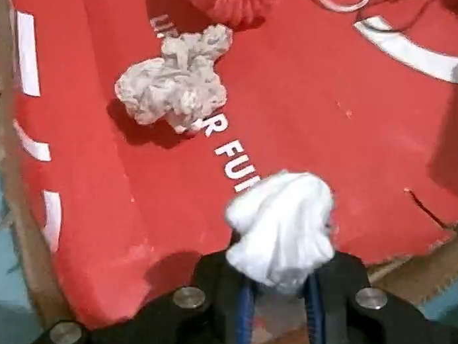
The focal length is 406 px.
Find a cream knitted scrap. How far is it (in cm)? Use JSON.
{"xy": [172, 83], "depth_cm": 16.7}
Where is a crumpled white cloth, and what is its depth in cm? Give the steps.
Location: (282, 235)
Opposite edges: (236, 233), (330, 232)
Size in the image = sqrt((330 - 236)^2 + (233 - 232)^2) = 94 px
Physical size ≈ 2.3 cm
Depth = focal length * physical size / size in the image = 406 * 2.3 / 94 = 9.9 cm
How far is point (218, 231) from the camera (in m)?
0.17
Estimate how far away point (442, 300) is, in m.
0.16
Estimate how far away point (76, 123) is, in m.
0.17
